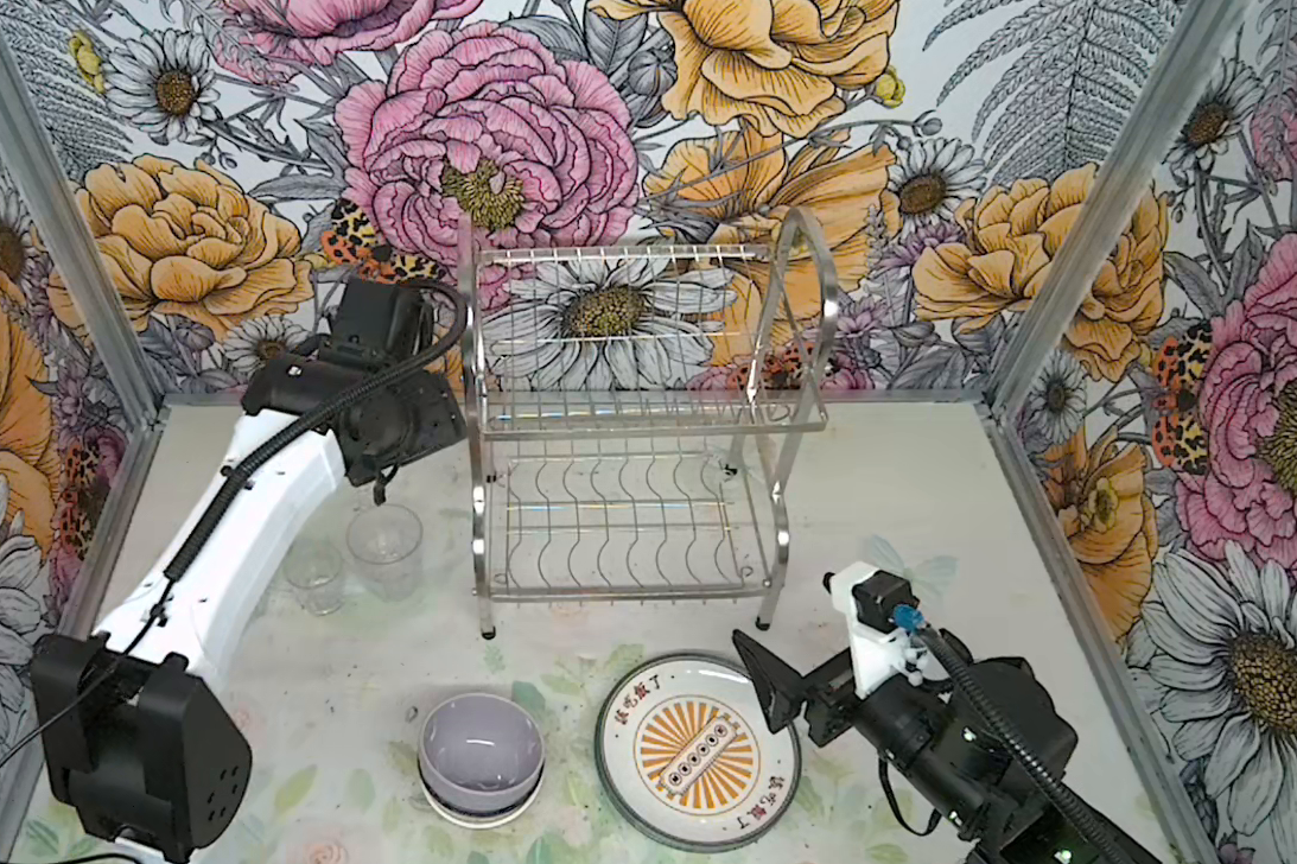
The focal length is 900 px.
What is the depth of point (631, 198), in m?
1.064
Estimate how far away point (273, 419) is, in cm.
58.1
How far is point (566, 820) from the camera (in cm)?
87.8
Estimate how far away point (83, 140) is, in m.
0.998
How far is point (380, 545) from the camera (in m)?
1.053
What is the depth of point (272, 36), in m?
0.921
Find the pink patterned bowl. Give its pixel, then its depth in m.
(498, 819), 0.812 m
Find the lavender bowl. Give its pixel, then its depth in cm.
(481, 753), 86.6 cm
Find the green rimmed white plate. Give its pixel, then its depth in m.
(758, 831), 0.837 m
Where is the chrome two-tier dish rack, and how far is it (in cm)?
(650, 401), 129.7 cm
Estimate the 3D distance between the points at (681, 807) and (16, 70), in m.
1.007
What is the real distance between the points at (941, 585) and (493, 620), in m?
0.524
